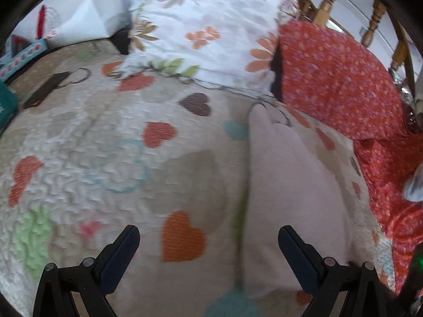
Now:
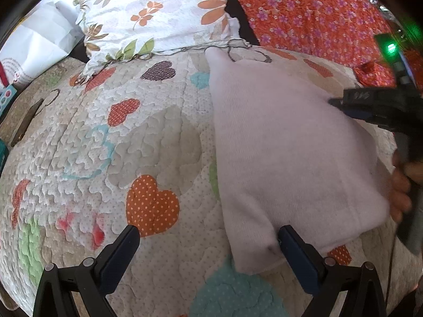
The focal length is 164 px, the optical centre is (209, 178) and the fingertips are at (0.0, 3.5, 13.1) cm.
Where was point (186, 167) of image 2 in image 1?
[213, 213]
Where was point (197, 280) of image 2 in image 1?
[211, 298]
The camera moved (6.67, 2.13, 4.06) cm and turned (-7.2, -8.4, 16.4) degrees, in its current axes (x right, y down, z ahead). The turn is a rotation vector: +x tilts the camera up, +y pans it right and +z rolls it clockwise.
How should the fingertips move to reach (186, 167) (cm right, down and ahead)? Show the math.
Match in image 1: (213, 213)
Lens distortion: small
With the camera's turn undone = (213, 213) rotated by (7.2, 8.4, -16.4) degrees = (244, 187)
Parallax in x = 244 - 186 = 58 px
Pixels from centre = 244 - 209 = 35 px
Depth = (focal length * move right - pixels from centre * move ahead) / parallax = (164 * 6.67 - 35 * 4.06) / 58 = (1093.88 - 142.1) / 58 = 951.78 / 58 = 16.4 cm
Right of the camera = (x - centre x) * depth / focal length = (186 - 209) * 16.4 / 164 = -2.3 cm
Down from the camera = (y - centre y) * depth / focal length = (167 - 178) * 16.4 / 164 = -1.1 cm
From the fingertips = (right, down, depth) - fingertips = (-2.3, -1.1, 16.4) - (0.0, 3.5, 13.1) = (-2.3, -4.6, 3.3) cm
Between the fingers? no
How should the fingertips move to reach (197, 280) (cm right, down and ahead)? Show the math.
Match in image 1: (211, 298)
Lens distortion: too large to triangulate
Estimated depth: about 11.3 cm
Right of the camera: about -0.9 cm
Down from the camera: about 8.1 cm
From the fingertips = (right, down, depth) - fingertips = (-0.9, 8.1, 11.3) - (0.0, 3.5, 13.1) = (-0.9, 4.6, -1.8) cm
Between the fingers? no
